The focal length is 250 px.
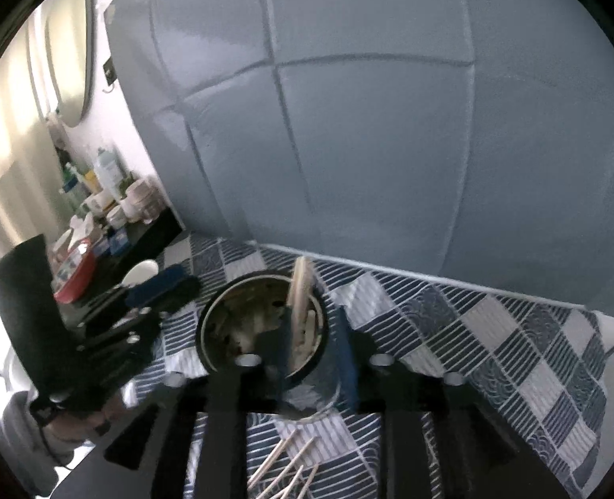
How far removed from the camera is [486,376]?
227 millimetres

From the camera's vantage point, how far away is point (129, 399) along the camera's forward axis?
26.9cm

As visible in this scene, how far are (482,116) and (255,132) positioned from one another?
0.272 metres

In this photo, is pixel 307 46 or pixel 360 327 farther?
pixel 360 327

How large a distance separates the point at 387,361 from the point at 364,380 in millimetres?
12

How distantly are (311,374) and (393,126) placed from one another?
0.240 m

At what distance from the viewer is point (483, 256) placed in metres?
0.278

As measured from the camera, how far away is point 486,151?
188mm

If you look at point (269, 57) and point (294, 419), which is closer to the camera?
point (269, 57)

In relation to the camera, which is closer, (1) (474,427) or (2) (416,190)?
(1) (474,427)

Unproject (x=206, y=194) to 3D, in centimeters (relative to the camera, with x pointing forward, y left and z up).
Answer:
(44.2, 19.6, 10.7)

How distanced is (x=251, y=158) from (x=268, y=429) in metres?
0.367

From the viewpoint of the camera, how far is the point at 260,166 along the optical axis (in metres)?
0.337

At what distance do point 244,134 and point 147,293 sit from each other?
0.804 ft

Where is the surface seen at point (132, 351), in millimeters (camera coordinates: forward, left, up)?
(98, 94, -54)

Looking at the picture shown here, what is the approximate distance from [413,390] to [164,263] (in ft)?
1.870

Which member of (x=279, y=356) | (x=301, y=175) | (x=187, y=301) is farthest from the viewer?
(x=301, y=175)

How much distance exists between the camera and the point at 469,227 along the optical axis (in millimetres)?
259

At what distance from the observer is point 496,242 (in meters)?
0.252

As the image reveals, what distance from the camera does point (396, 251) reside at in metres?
0.346

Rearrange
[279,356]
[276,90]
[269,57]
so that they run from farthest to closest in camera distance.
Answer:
[276,90]
[269,57]
[279,356]

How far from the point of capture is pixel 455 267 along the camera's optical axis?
31.5cm

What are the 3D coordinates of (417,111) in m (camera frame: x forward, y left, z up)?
(0.198, -0.109, 0.137)
